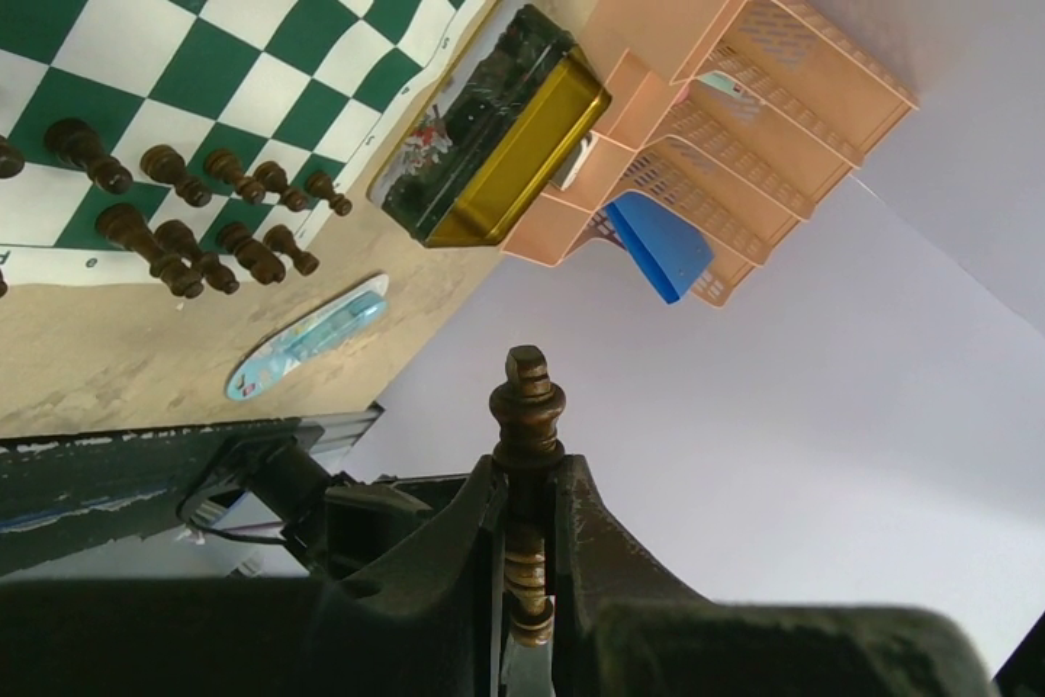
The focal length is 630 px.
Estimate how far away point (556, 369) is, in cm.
92.2
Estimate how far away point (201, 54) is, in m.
0.241
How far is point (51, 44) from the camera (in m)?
0.194
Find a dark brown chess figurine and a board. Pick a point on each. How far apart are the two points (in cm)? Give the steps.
Dark brown chess figurine: at (121, 221), depth ≈ 26.2 cm
Board: at (283, 80), depth ≈ 28.6 cm
Offset across the image ≈ 9.1 cm
Depth offset = 28.6 − 26.2 = 2.4 cm
Straight-line distance = √(offset across the image² + depth offset²) = √(9.1² + 2.4²) = 9.4 cm
